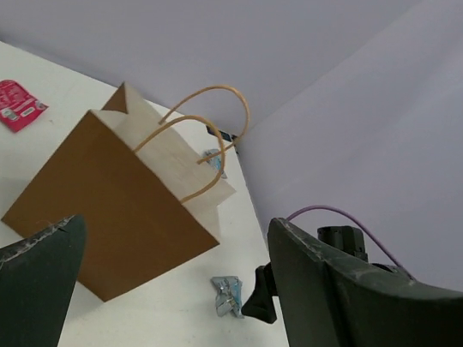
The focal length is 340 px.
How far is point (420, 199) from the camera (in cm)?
73.5
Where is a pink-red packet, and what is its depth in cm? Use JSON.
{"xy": [9, 101], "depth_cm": 59.9}
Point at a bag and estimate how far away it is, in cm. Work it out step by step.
Pixel: (143, 232)
Edges: (65, 139), (206, 250)
Size in pixels = sqrt((206 - 65)**2 + (250 - 139)**2) = 179 px
True size ~ 20.8 cm
Distance = focal length * true size / size in pixels = 340 * 20.8 / 179 = 39.5 cm
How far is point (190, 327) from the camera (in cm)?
63.8
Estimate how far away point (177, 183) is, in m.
0.391
